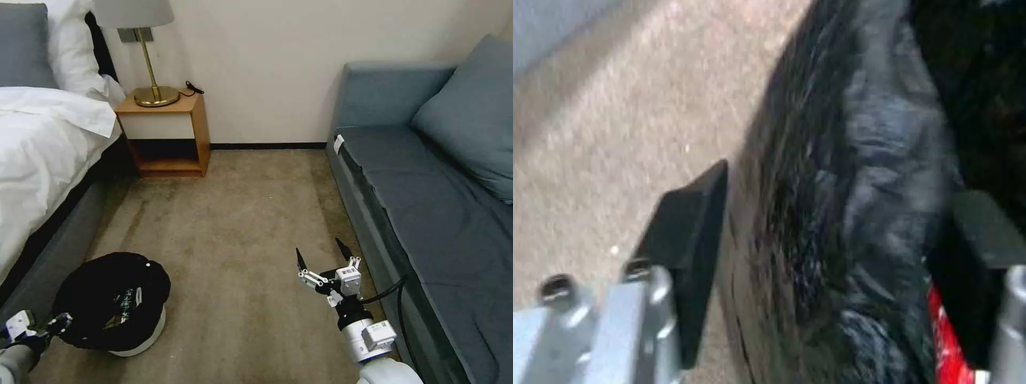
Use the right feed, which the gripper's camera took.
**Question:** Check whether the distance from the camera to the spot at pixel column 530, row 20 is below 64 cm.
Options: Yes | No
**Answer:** Yes

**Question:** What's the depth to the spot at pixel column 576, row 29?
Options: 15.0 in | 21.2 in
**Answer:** 15.0 in

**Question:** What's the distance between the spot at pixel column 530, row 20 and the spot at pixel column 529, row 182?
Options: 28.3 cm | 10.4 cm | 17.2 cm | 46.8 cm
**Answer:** 10.4 cm

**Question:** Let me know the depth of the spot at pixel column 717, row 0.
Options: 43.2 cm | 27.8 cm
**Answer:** 43.2 cm

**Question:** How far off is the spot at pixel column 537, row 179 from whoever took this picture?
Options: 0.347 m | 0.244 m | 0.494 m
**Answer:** 0.347 m

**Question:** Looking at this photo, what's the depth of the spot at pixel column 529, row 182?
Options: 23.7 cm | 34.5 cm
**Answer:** 34.5 cm

